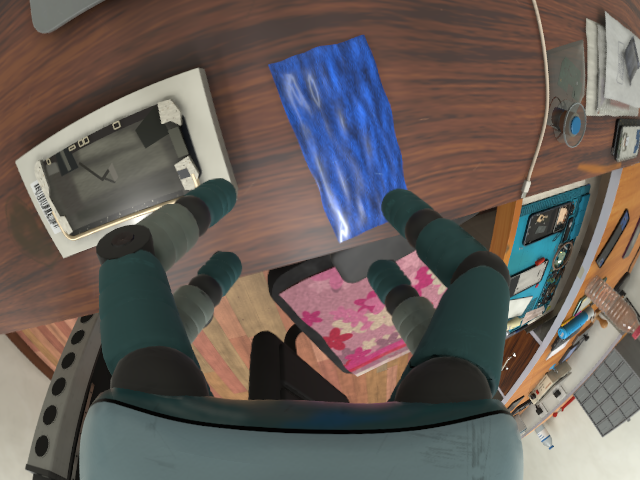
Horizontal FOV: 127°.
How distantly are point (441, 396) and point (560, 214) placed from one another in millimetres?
675

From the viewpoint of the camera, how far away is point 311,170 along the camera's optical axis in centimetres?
23.0

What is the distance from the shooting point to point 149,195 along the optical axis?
0.185m

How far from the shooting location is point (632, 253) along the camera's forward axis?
57.5 centimetres

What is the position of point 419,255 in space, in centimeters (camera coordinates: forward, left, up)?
(9.5, -3.4, -0.5)

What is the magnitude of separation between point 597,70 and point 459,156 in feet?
0.952

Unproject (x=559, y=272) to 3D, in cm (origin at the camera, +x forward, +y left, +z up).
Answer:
(59.6, -65.1, -8.8)

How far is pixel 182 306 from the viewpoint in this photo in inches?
3.90

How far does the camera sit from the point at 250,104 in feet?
0.636

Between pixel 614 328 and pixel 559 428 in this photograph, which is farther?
pixel 559 428

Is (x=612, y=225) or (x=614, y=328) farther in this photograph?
(x=614, y=328)

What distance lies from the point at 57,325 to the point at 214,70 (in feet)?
5.862

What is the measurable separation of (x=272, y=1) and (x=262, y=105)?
81 mm

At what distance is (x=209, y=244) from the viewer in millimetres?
247

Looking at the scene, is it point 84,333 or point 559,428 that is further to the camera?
point 559,428

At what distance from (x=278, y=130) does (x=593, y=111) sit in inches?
16.99

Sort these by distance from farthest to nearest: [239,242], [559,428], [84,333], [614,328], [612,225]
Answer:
[559,428], [614,328], [84,333], [612,225], [239,242]

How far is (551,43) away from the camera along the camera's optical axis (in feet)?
0.649

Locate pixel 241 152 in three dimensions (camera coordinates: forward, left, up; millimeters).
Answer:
(212, 61, 68)

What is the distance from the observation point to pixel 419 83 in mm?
209

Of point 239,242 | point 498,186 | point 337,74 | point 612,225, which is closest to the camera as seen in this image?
point 337,74

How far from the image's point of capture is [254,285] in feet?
4.043

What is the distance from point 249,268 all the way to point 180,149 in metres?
0.133
